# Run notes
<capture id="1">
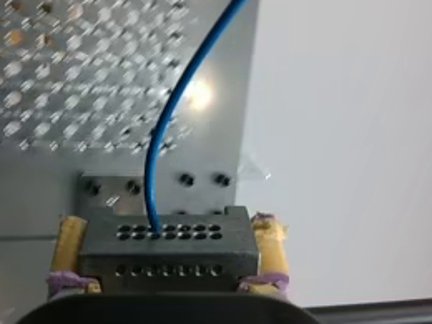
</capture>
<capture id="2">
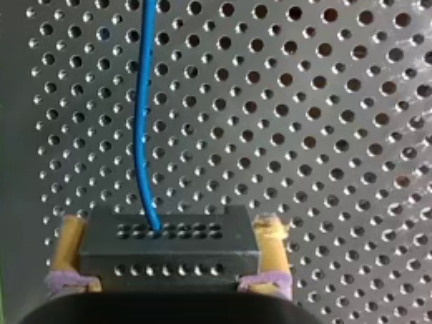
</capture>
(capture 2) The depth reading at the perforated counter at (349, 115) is 32.5 centimetres.
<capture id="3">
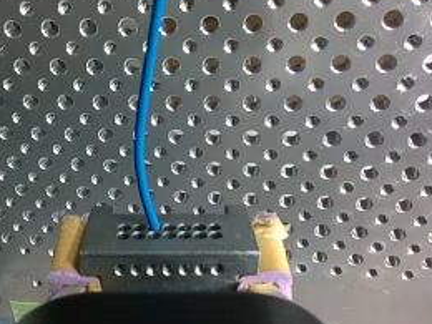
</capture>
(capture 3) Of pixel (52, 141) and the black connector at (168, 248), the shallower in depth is the black connector at (168, 248).
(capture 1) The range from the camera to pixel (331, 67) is 40.5 centimetres.
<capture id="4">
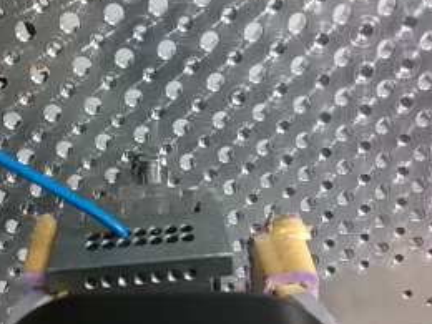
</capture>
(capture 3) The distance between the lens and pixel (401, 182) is 27.0 centimetres.
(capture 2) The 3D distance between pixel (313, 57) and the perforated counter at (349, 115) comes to 4.5 centimetres.
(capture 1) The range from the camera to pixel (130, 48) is 34.6 centimetres.
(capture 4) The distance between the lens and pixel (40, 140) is 23.7 centimetres.
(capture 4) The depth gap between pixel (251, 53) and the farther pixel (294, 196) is 4.1 centimetres.
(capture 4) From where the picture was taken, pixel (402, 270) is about 30.5 centimetres away.
